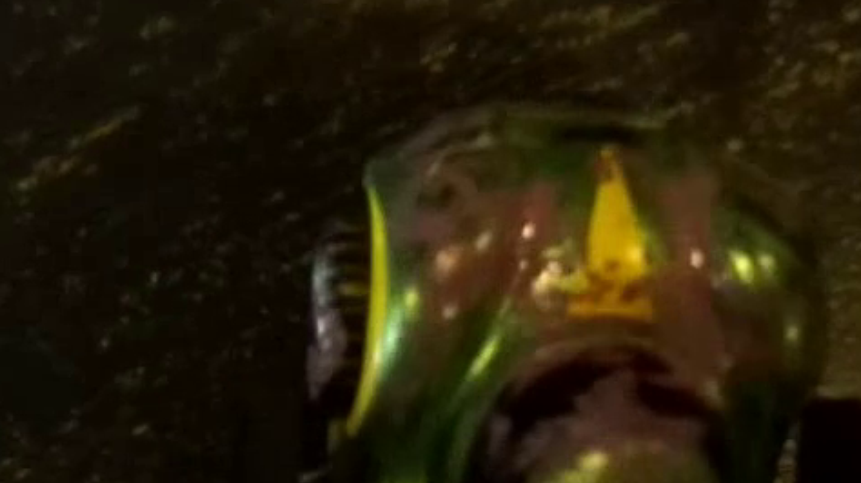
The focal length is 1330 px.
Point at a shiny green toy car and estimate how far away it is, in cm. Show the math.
Location: (565, 315)
Opposite edges: (329, 425), (785, 441)
Apparent span = √((785 − 329)² + (441 − 425)²) = 456 px
Physical span ≈ 5.0 cm
Depth = focal length × physical span / apparent span = 1330 × 5.0 / 456 = 14.6 cm
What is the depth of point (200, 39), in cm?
19.3
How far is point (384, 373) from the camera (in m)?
0.145
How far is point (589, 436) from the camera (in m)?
0.139
